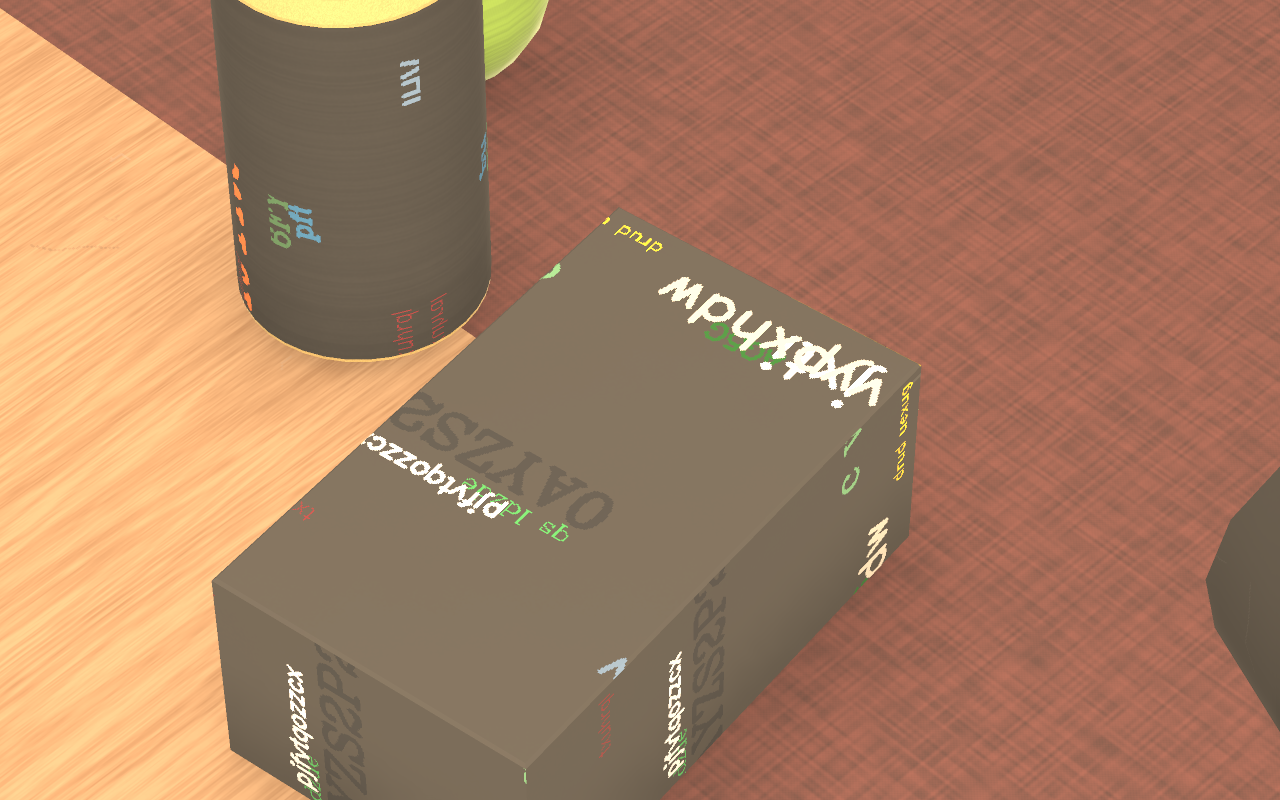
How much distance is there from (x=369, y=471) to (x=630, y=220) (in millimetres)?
102

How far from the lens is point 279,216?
101.7 centimetres

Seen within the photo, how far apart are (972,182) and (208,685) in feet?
0.857

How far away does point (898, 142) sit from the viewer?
1.114m

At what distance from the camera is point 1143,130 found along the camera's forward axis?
111.7 cm

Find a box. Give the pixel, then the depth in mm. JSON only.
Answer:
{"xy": [573, 540], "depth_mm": 928}

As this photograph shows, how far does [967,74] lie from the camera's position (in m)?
1.133

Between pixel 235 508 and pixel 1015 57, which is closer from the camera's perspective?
pixel 235 508

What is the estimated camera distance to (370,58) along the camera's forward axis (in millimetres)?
974

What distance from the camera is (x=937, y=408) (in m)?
1.046

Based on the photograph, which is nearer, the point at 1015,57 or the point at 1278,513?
the point at 1278,513

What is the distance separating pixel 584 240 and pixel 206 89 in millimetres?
176

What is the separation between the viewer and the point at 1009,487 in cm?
102.7

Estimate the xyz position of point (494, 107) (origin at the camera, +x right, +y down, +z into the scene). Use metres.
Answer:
(-0.040, -0.080, 1.123)

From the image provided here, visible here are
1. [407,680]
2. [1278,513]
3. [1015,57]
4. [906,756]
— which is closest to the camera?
[1278,513]

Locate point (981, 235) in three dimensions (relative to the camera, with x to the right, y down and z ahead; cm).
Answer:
(9.1, -4.4, 108.9)

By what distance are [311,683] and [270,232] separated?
0.149 metres

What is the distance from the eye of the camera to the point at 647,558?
0.925 meters
